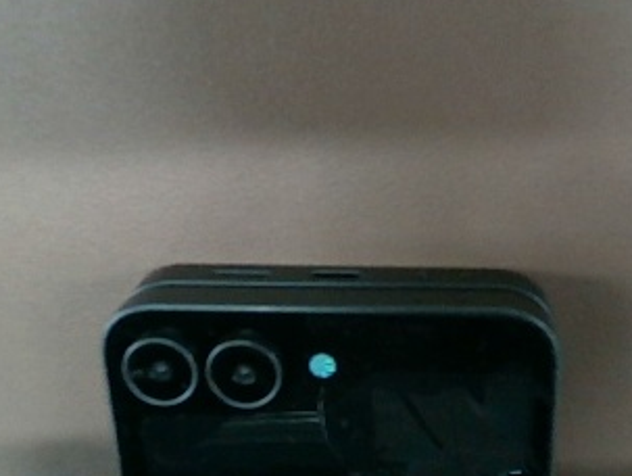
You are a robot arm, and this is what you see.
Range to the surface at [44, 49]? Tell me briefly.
5.0 in, roughly.
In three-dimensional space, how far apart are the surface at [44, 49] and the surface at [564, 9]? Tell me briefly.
Around 3.1 in, point to point.
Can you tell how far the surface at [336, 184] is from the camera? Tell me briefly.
Close to 5.1 in.
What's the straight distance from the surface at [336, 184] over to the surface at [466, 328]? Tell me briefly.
Roughly 1.2 in.
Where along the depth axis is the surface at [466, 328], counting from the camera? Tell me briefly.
4.7 in from the camera.
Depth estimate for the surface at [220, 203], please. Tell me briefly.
It's 5.2 in away.
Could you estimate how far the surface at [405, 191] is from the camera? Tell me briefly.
Roughly 5.0 in from the viewpoint.
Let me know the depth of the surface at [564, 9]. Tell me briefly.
Looks like 4.5 in.
